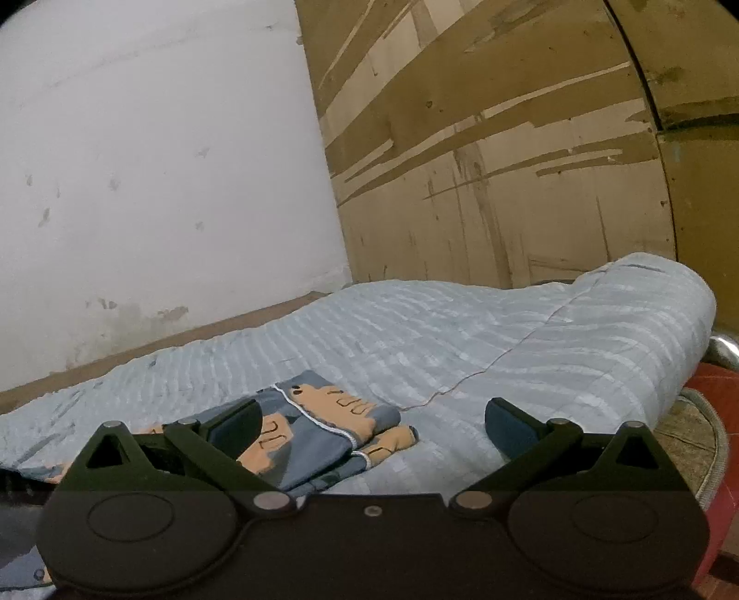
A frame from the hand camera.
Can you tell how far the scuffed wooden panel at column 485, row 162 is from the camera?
~62.3 cm
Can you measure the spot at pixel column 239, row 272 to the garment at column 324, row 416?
~133.7 cm
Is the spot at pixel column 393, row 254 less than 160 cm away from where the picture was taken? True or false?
true
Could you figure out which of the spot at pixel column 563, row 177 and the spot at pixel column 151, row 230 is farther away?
the spot at pixel column 151, row 230
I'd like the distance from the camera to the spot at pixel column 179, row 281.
~129.5 cm
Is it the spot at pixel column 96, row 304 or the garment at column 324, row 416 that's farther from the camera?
the spot at pixel column 96, row 304
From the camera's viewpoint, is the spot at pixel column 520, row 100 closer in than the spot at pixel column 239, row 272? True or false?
true
